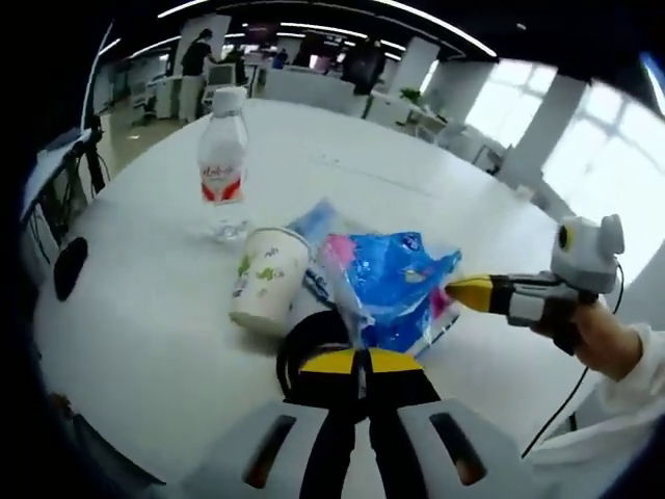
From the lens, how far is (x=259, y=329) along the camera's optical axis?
0.167 metres

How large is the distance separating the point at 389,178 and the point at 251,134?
378 millimetres

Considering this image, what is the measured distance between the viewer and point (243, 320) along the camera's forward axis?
15.8 cm

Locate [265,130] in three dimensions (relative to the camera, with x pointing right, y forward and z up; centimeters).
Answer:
(-25.1, 50.9, 35.2)

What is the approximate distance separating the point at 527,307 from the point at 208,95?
3.259m

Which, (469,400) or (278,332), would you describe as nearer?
(278,332)

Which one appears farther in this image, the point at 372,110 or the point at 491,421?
the point at 372,110

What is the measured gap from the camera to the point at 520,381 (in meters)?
0.223

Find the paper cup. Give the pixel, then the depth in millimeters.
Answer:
(265, 276), 166 millimeters

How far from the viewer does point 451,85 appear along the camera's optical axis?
12.120 ft

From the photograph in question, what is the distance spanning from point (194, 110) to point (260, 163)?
10.970 feet

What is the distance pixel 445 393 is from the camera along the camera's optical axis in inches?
7.71

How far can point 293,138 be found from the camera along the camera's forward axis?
50.8 centimetres

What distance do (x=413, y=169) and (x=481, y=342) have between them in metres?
0.499

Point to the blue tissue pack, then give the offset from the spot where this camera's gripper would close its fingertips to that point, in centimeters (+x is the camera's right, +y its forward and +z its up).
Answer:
[390, 291], offset (2.5, 1.3, 2.8)

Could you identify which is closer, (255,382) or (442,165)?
(255,382)

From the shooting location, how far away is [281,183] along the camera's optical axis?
1.163 ft

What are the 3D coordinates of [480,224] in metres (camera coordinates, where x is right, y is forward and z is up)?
(0.326, 0.503, 0.083)

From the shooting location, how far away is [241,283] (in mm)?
163
